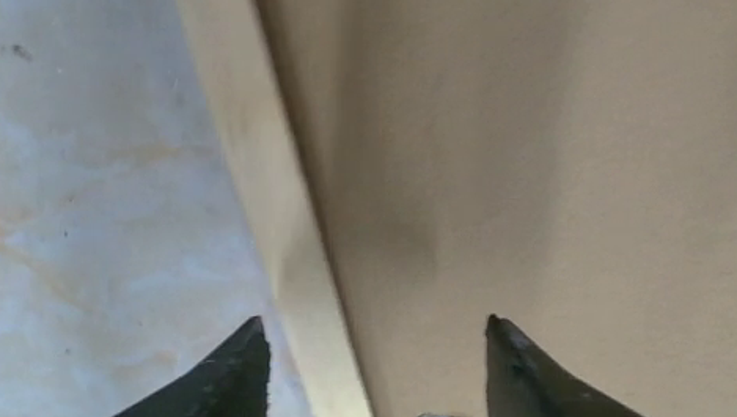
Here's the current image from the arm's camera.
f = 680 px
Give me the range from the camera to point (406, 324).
18.5 centimeters

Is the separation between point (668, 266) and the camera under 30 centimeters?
yes

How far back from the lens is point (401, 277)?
17.9 centimeters

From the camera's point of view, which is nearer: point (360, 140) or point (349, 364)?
point (360, 140)

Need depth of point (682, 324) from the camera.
19.0 centimeters

